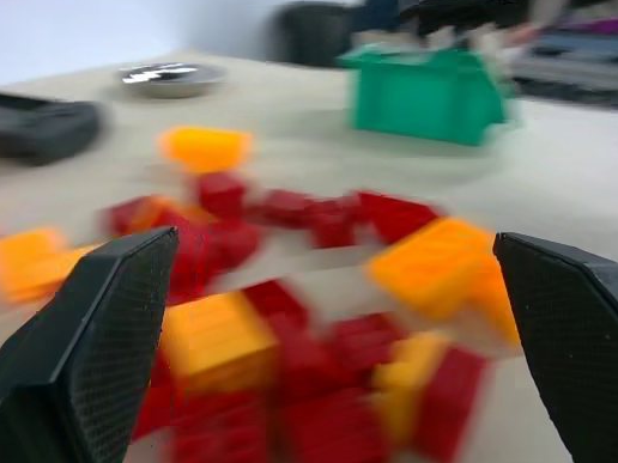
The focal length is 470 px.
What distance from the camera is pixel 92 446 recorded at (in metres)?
0.06

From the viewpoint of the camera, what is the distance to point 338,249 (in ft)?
0.99

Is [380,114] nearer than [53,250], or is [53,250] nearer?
[53,250]

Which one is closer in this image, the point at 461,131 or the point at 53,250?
the point at 53,250

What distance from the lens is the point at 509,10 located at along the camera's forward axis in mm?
409

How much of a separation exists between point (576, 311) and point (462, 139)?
1.498 feet

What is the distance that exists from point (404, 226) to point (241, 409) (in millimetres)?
167

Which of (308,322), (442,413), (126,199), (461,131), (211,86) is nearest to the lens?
(442,413)

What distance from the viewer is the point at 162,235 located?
0.10m

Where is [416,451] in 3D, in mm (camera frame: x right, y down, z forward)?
(40, 82, 177)

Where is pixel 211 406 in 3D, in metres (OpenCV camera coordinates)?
(-0.035, 0.062, 0.168)

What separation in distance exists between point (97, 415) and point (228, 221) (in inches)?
9.64

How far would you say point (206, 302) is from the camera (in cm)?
19.8

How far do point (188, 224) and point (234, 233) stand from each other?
0.03 metres

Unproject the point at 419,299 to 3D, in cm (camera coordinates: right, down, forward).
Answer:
(5.0, 3.1, 21.6)

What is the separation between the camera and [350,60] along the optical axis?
0.49 m

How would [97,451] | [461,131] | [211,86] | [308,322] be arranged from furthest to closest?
[211,86] → [461,131] → [308,322] → [97,451]

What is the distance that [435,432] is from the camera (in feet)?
0.56

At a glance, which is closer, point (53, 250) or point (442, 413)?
point (442, 413)

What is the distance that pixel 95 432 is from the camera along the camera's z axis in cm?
6.4

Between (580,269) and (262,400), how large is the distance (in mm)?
134

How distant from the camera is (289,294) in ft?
0.74

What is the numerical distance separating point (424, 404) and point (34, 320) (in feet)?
0.46
